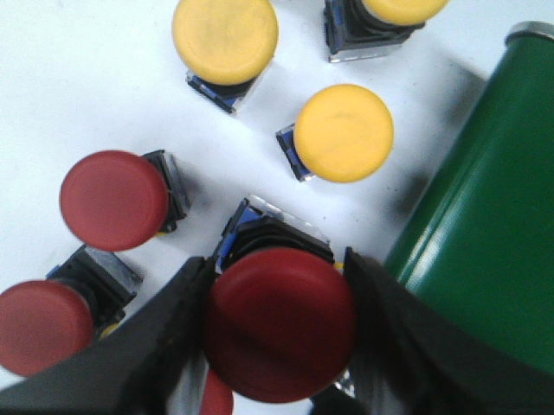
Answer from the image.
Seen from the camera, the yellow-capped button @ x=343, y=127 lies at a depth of 16 cm.
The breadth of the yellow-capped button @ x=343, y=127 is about 4 cm.
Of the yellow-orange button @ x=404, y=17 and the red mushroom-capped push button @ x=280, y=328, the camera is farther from the yellow-orange button.
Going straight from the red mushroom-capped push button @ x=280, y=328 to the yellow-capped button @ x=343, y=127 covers 8 cm.
